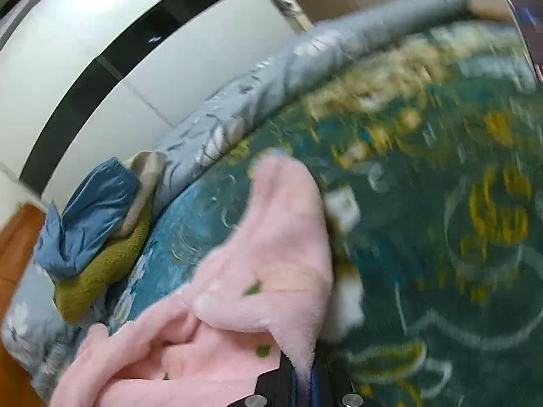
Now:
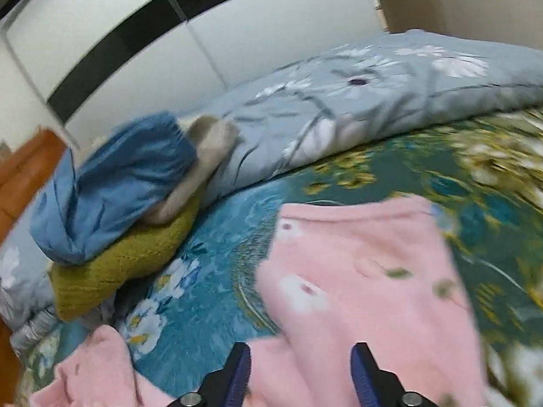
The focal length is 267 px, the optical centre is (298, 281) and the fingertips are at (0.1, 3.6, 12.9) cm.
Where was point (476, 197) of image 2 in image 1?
[310, 128]
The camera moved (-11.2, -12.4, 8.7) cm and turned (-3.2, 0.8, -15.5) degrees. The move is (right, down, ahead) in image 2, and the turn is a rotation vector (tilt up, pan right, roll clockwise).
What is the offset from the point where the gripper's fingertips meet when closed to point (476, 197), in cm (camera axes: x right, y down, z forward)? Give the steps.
Match in image 1: (310, 128)
Lens distortion: too large to triangulate
Depth by eye: about 21.5 cm
Right of the camera: about 17.9 cm
Down from the camera: about -8.4 cm
From the fingertips = (right, down, depth) - fingertips = (17.9, -8.4, 21.5) - (0.1, 3.6, 12.9) = (17.8, -12.0, 8.6) cm
Between the fingers? no
